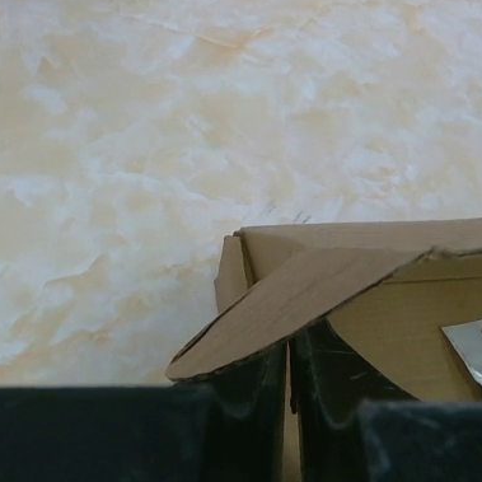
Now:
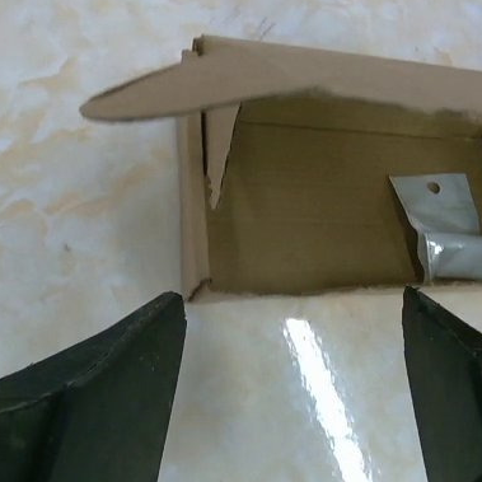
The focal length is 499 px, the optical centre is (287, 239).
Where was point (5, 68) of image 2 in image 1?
[37, 266]
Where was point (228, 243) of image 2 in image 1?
hidden
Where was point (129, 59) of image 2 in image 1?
[159, 255]
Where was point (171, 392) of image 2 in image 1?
on the gripper
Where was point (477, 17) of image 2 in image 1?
out of view
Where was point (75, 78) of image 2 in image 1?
[104, 275]
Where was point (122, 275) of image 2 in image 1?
out of view
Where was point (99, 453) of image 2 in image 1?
on the gripper
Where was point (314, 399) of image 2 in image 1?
out of view
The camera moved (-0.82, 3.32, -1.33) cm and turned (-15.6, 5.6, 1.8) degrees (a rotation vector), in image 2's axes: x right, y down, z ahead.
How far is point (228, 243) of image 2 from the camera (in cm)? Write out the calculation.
Match in image 1: hidden, so can't triangulate
Depth by eye ≈ 22.6 cm
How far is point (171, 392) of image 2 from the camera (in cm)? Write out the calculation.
Match in image 1: it moves with the camera, so can't triangulate
Depth by eye ≈ 13.3 cm
